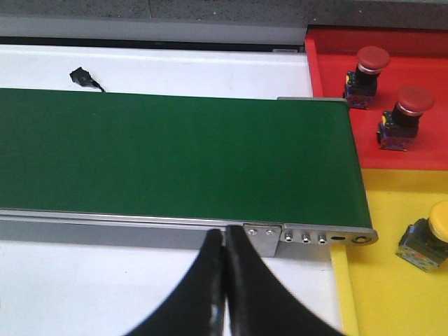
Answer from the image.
### As the camera sees it, are both 'the gripper isn't right of the red button located at (374, 57)' and 'the red button located at (374, 57) isn't left of the gripper' true?
[A] no [B] yes
[B]

### To put the yellow button located at (439, 211) dead centre, is aiming the camera a bit more to the left the correct fix?
[A] yes [B] no
[B]

### If a horizontal line sweeps up the photo from its bottom edge, which would it touch first, the red button located at (374, 57) or the yellow button located at (439, 211)?
[A] the red button [B] the yellow button
[B]

### Pushing it toward the image centre, which direction does the yellow tray located at (388, 297) go: left or right?
[A] left [B] right
[A]

